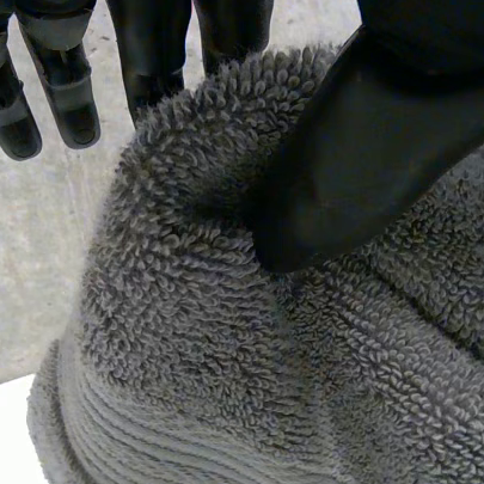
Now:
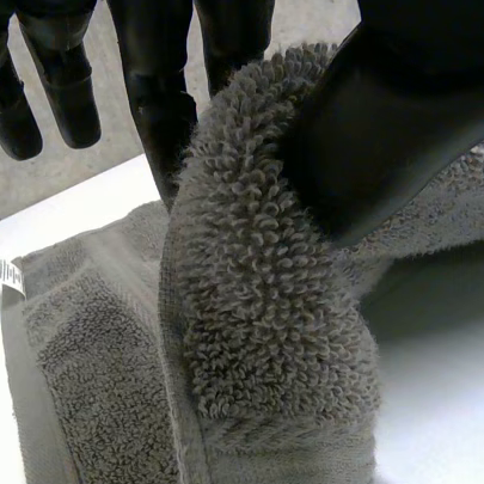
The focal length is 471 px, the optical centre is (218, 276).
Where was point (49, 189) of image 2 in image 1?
[7, 374]
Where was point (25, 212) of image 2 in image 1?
out of view
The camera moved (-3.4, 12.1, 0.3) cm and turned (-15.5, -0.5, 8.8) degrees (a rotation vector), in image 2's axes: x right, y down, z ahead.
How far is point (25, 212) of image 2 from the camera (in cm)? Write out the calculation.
Same point in image 1: out of view, so can't triangulate
Depth by eye ≈ 62.2 cm
